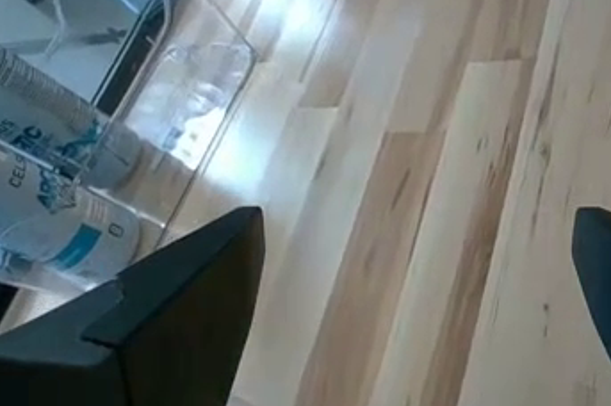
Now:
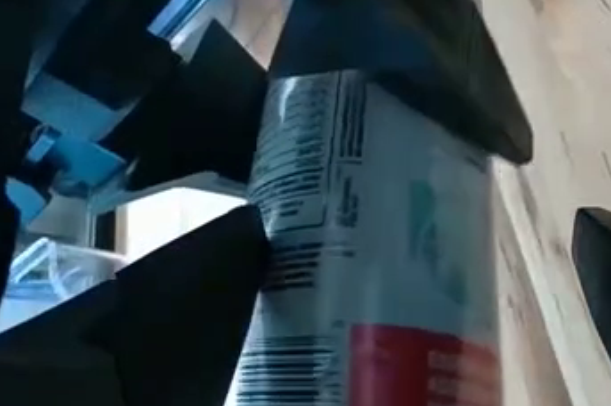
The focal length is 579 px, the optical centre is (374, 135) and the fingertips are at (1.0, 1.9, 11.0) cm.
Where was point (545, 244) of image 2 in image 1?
[538, 144]
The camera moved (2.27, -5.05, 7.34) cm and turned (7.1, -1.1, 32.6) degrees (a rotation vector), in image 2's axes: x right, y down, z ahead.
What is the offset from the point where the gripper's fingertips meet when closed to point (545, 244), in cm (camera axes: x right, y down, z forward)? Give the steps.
Match in image 1: (538, 144)
Lens distortion: small
With the camera's turn undone = (538, 144) rotated by (-7.1, 1.1, -32.6) degrees = (548, 119)
Shift in y = 119 - 244 = -125 px
Pixels from centre = 119 - 135 = -16 px
Depth = (focal length · move down - pixels from centre · move ahead) / shift = (579 · (-5.05) - (-16) · 7.34) / (-125) = (-2923.95 - (-117.44)) / (-125) = -2806.51 / (-125) = 22.5 cm
Right of the camera = (x - centre x) · depth / focal length = (545 - 374) · 22.5 / 579 = 6.6 cm
Down from the camera = (y - centre y) · depth / focal length = (244 - 135) · 22.5 / 579 = 4.2 cm
Offset = (right, down, depth) - fingertips = (6.6, 4.2, 22.5) - (1.0, 1.9, 11.0) = (5.6, 2.3, 11.5) cm
Between the fingers? no
